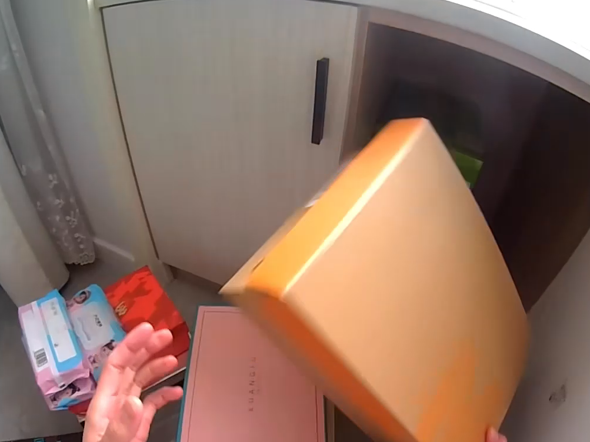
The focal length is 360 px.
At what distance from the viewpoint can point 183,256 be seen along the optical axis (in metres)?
0.76

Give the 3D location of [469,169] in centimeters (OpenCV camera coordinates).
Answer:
(34.4, -11.1, 65.6)

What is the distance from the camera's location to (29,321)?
48.2cm

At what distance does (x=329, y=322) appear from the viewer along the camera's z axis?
0.760 ft

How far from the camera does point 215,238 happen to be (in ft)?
2.24

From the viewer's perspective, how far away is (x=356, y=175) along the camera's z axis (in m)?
0.29

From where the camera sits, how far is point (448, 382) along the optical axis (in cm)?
28.6

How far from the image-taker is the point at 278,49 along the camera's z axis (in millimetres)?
432

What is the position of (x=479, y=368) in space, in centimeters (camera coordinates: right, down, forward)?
(19.2, 14.2, 31.3)

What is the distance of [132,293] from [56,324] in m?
0.16

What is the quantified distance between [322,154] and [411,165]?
0.21m

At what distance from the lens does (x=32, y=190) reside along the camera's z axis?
682mm

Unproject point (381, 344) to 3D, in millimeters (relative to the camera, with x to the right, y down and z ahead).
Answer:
(65, 90, 253)

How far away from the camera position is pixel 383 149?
303mm
